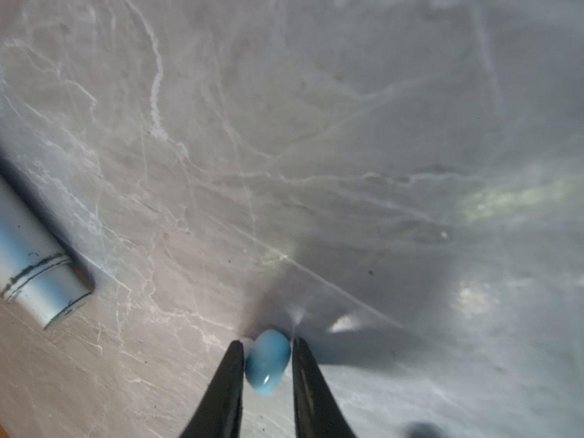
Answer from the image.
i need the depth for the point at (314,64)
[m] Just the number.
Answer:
0.065
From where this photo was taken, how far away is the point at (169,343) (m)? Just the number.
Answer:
0.126
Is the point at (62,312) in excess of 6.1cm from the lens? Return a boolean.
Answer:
True
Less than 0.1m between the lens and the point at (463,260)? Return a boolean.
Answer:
True
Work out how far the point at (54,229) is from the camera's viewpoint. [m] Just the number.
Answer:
0.127
